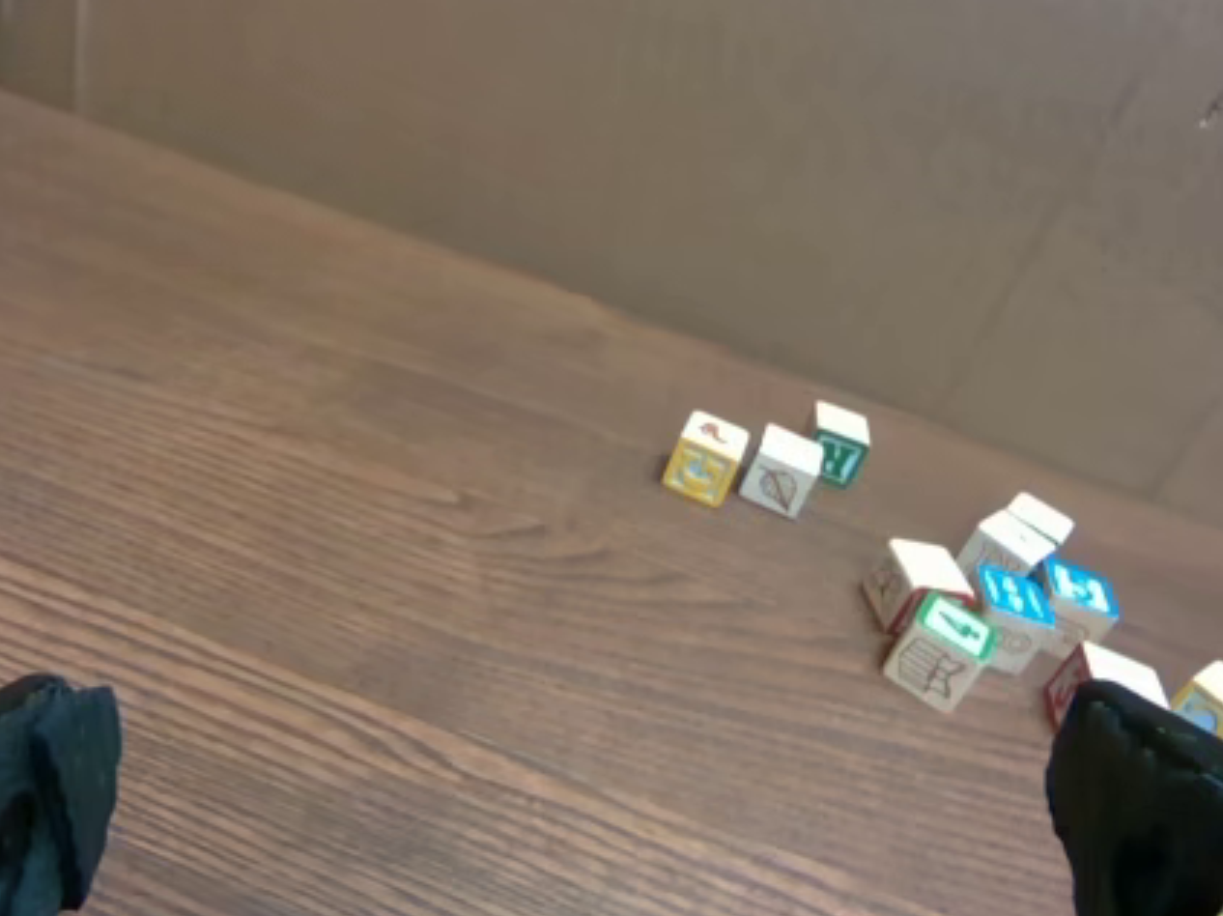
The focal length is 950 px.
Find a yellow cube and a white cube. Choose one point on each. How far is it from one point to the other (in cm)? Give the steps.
Yellow cube: pixel (708, 453), depth: about 44.8 cm
White cube: pixel (786, 465), depth: about 45.5 cm
Gap across the image: about 4.0 cm
Depth gap = 45.5 - 44.8 = 0.7 cm
Distance = sqrt(gap across the image^2 + depth gap^2) = sqrt(4.0^2 + 0.7^2) = 4.1 cm
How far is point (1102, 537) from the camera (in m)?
0.55
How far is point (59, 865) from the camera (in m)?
0.09
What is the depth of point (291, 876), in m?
0.25
